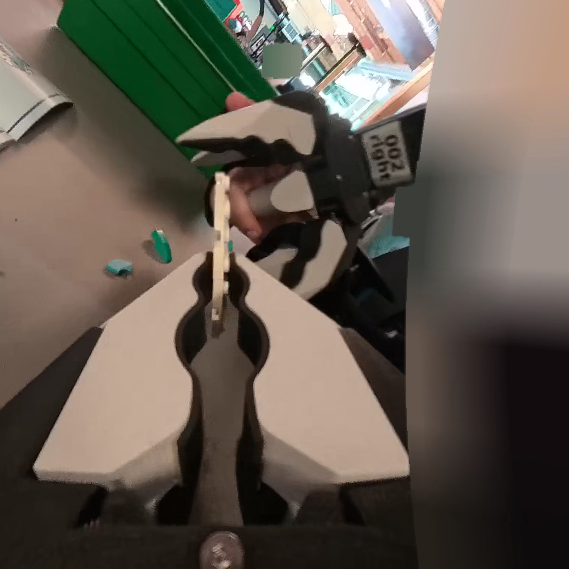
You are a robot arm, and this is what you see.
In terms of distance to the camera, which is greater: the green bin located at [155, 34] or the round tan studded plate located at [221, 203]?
My answer is the green bin.

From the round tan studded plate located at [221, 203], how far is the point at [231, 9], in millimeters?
roughly 4172 millimeters

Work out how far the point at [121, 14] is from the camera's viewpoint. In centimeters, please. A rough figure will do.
Around 38 centimeters.

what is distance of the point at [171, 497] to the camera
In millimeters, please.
Maybe 161 millimeters.

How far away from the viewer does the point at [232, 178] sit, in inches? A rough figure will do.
11 inches from the camera.

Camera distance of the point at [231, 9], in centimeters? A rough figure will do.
About 348 centimeters from the camera.

